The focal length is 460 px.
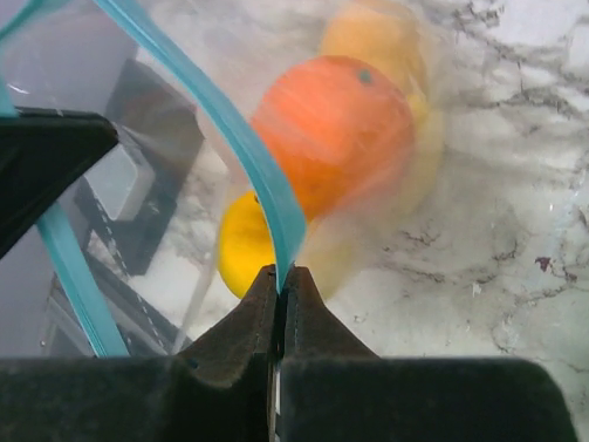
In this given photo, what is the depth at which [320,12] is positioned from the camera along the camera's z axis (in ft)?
1.322

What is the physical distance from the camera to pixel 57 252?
0.204m

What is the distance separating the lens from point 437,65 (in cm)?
33.3

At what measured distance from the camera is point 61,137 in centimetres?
18.3

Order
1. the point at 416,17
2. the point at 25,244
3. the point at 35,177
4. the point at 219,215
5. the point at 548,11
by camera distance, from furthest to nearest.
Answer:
the point at 25,244
the point at 219,215
the point at 416,17
the point at 548,11
the point at 35,177

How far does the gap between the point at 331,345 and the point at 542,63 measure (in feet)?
0.933

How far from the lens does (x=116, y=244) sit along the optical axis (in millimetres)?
544

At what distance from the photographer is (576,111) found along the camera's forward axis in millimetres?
275

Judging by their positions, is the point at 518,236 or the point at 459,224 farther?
the point at 459,224

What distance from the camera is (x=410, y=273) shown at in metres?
0.337

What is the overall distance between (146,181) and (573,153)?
395 mm

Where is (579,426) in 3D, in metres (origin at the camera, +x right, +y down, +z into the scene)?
(0.169, 0.122, 0.264)

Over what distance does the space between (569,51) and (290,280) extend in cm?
26.1

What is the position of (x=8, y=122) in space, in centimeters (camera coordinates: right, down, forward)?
(-10.6, -3.6, 17.1)

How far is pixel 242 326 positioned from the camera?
94 millimetres

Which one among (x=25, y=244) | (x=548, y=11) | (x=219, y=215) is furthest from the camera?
(x=25, y=244)

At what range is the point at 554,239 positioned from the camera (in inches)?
10.97

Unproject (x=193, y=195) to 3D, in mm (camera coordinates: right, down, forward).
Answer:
(-107, -28, 494)

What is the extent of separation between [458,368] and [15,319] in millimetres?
758

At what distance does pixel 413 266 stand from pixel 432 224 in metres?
0.034

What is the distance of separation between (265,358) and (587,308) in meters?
0.260

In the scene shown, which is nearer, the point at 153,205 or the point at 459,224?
the point at 459,224

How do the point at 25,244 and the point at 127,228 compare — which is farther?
the point at 25,244
